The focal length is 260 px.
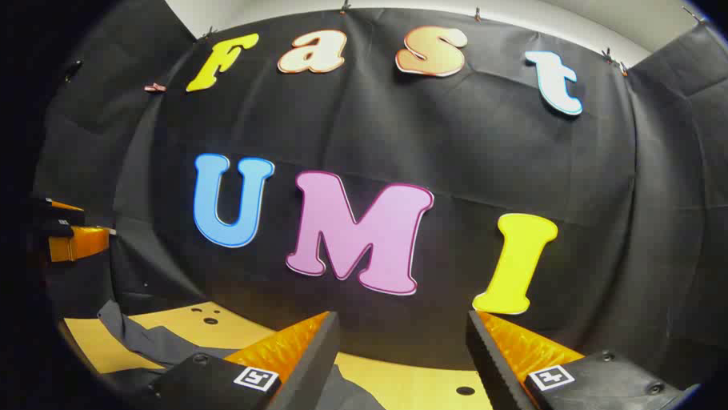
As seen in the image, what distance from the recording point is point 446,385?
0.521 meters

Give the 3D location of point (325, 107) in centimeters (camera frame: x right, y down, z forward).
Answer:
(-11.4, -30.3, 66.0)

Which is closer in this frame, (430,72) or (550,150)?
(550,150)

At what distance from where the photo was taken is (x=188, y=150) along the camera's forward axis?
0.761 metres

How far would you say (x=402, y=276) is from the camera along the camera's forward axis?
598mm

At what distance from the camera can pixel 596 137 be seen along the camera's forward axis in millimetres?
491

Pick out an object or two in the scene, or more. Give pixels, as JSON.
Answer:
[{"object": "sleeve", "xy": [149, 339]}]

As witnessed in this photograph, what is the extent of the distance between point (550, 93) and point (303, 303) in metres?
1.012

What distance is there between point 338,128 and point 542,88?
611 millimetres

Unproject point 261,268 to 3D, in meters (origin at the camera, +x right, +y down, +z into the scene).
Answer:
(-0.311, 0.211, 0.701)

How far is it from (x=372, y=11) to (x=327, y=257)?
94.5cm

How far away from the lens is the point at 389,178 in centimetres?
61.3

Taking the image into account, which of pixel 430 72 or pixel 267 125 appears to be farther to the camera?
pixel 267 125

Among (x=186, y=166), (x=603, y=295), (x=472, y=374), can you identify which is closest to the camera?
(x=603, y=295)

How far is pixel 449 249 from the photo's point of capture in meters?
0.576

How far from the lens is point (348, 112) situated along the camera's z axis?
0.646 m

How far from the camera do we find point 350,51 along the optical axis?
668mm

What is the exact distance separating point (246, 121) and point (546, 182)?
894 mm
